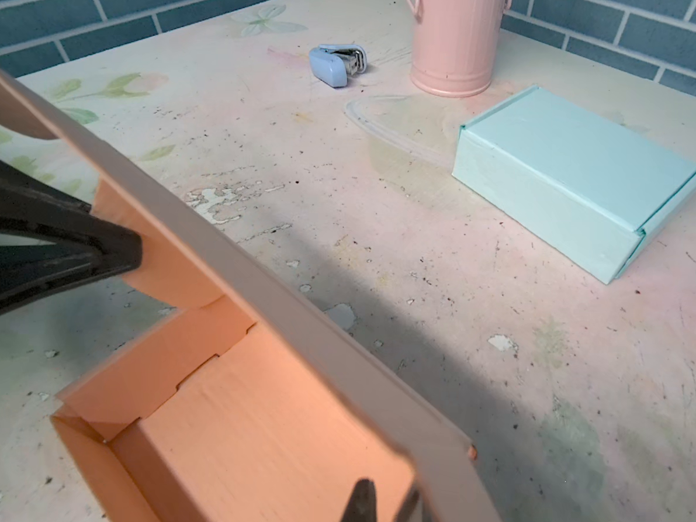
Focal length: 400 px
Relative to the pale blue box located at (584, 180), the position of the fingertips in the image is lower.
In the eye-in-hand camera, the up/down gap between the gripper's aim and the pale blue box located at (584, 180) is 17 mm up.
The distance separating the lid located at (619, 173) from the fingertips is 272 mm.
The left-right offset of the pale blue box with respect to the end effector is 135 mm to the right.
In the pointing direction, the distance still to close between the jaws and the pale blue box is 208 mm.
